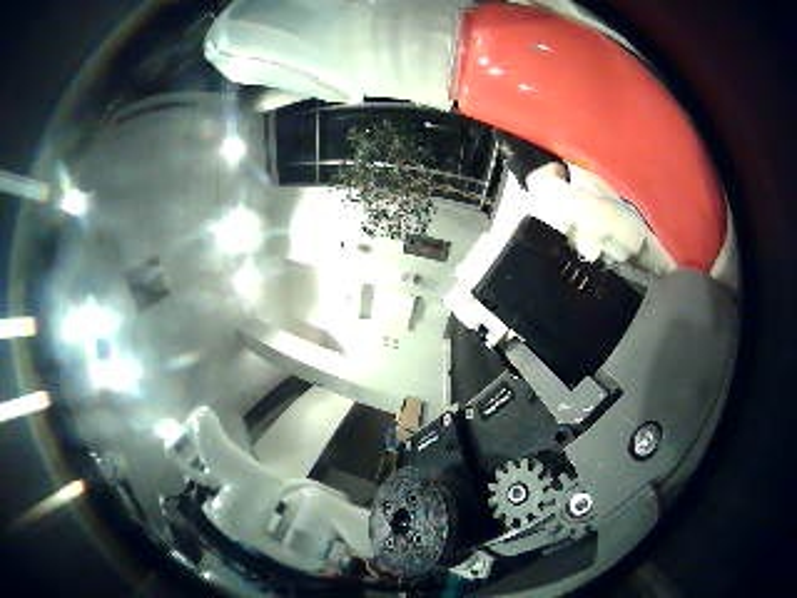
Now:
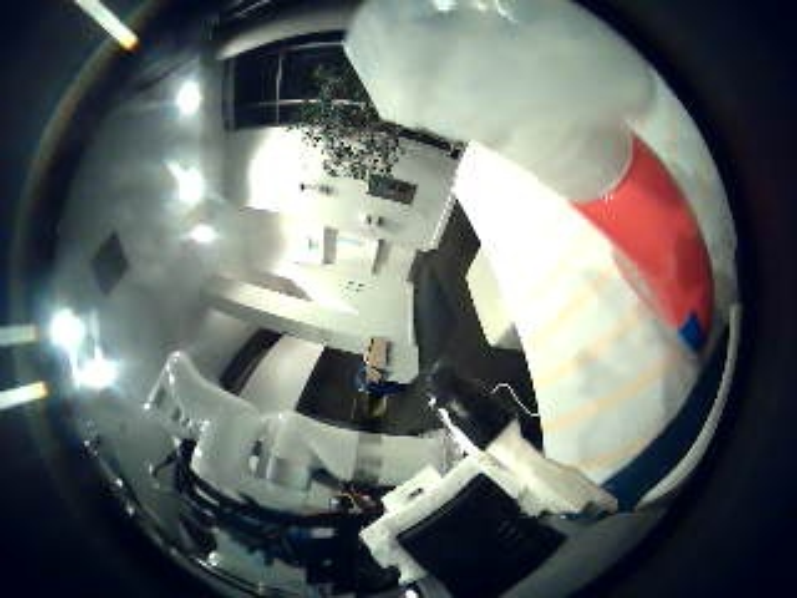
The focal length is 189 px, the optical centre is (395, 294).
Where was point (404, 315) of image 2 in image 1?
[440, 375]
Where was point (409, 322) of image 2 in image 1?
[445, 383]
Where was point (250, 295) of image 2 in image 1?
[285, 342]
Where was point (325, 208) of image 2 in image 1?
[362, 263]
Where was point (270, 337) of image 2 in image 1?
[300, 386]
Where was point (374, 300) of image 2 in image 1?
[409, 358]
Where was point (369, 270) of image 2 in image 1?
[405, 327]
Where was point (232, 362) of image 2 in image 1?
[258, 405]
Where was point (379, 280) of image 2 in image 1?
[415, 337]
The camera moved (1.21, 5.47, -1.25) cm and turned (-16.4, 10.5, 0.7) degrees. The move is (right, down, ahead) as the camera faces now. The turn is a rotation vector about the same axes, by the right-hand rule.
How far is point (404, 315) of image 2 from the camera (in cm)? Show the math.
Match in image 1: (440, 375)
Lens distortion: small
Corrected for the turn = (440, 375) rotated by (16.4, -10.5, -0.7) degrees = (403, 315)
Parallax in x = 403 - 404 = -1 px, too small to triangulate
Estimated depth ~ 363.0 cm
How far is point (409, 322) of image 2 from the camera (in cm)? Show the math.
Match in image 1: (445, 383)
Lens distortion: small
Corrected for the turn = (445, 383) rotated by (16.4, -10.5, -0.7) degrees = (407, 321)
Parallax in x = 407 - 409 = -2 px, too small to triangulate
Estimated depth ~ 351.0 cm
